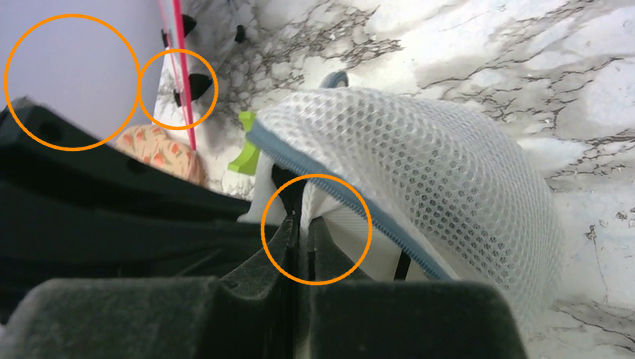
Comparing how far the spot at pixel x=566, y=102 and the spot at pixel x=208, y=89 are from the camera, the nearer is the spot at pixel x=566, y=102.
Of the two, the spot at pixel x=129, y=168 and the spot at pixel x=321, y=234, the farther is the spot at pixel x=129, y=168.
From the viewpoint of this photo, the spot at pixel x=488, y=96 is 236 millimetres away.
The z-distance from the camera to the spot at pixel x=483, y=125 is 148 millimetres.
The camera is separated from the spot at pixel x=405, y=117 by 122 millimetres.
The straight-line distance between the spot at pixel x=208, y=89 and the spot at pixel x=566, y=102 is 465 millimetres.
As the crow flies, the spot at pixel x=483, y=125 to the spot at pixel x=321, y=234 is 92 millimetres.
